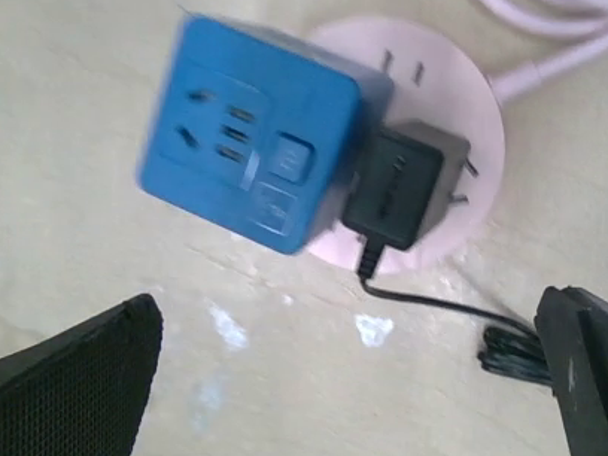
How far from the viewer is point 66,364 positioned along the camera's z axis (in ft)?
0.357

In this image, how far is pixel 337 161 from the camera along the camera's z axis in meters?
0.192

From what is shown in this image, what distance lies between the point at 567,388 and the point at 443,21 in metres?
0.173

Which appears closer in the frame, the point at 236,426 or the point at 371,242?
the point at 371,242

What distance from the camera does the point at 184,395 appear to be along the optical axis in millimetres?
334

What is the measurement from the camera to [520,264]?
0.884ft

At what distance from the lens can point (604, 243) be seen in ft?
0.843

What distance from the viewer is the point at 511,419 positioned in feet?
0.944

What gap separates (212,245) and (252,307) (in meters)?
0.035

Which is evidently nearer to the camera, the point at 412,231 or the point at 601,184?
the point at 412,231

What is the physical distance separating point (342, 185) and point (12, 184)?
199mm

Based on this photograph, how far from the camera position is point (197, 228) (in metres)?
0.309

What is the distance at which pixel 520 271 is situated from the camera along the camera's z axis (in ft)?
0.886

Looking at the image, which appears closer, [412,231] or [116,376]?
[116,376]

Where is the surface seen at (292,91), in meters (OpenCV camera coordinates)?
(-0.003, -0.040, 0.190)

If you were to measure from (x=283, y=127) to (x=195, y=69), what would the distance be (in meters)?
0.032

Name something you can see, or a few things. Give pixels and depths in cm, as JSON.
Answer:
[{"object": "blue cube socket", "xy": [252, 137], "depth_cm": 19.6}, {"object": "black plug adapter", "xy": [403, 182], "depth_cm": 19.5}]

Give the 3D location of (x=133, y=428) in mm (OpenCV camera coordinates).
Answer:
(-34, 40, 137)
